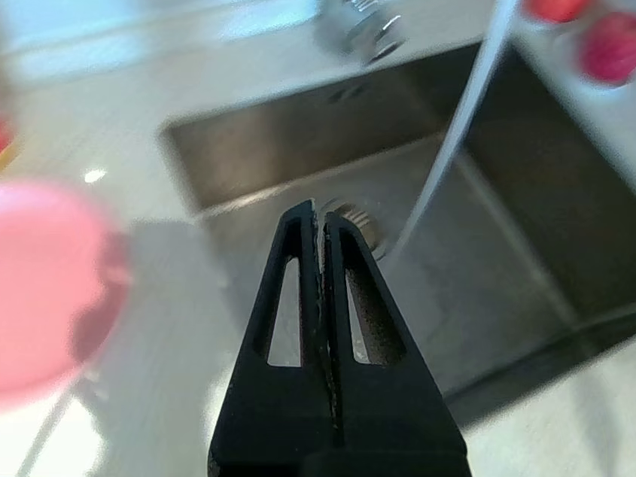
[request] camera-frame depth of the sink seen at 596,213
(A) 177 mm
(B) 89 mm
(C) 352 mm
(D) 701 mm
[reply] D
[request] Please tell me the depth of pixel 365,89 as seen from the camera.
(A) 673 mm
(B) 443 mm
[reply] A
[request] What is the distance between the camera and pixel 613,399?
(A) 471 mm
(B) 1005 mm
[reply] A
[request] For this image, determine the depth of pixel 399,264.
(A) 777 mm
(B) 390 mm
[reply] A
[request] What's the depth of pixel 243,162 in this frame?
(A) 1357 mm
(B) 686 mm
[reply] B
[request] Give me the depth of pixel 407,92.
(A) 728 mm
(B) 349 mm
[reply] A
